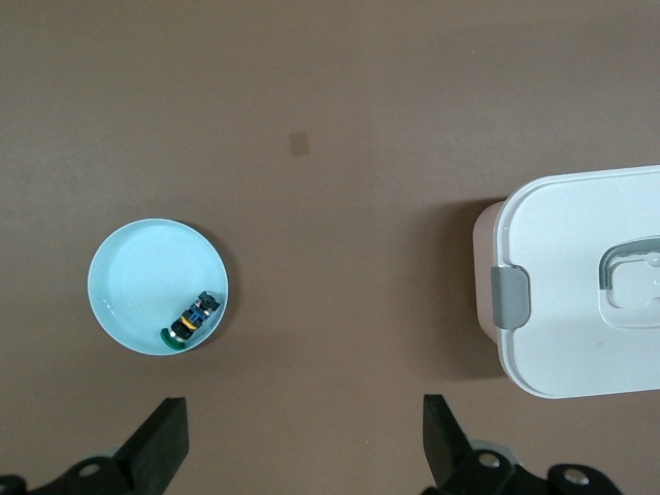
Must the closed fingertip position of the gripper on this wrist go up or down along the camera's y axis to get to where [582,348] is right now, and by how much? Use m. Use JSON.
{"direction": "down", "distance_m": 0.038}

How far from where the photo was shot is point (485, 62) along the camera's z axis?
539 mm

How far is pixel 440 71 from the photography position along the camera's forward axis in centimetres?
53.8

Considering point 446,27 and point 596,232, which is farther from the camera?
point 446,27

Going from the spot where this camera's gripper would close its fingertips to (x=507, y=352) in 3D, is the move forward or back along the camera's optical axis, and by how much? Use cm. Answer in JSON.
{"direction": "forward", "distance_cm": 25.6}

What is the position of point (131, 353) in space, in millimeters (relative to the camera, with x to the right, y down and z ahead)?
(-283, 142, 557)

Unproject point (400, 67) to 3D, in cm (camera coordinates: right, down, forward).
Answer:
(9.1, -24.9, 53.6)

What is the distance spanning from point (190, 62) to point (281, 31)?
0.127 metres

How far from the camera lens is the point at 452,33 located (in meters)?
0.535

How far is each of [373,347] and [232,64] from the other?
0.431 m

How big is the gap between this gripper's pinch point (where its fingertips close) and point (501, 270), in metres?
0.306

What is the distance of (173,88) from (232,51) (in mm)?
92

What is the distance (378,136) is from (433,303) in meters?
0.245

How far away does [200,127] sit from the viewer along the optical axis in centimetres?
53.4

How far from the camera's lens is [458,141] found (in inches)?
21.55

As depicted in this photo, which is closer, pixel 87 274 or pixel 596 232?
pixel 596 232

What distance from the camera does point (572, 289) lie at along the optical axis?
0.410 metres

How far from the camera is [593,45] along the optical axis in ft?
1.781

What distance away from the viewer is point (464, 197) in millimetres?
554

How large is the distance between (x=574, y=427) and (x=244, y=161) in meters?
0.616

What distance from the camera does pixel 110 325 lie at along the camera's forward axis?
0.541 m

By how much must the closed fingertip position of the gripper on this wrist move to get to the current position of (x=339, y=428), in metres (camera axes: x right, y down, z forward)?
(0.020, 0.194, 0.413)

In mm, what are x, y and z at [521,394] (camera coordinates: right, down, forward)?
(276, 209, 582)

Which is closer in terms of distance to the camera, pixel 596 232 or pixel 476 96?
pixel 596 232

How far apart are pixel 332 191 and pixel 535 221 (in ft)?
0.843
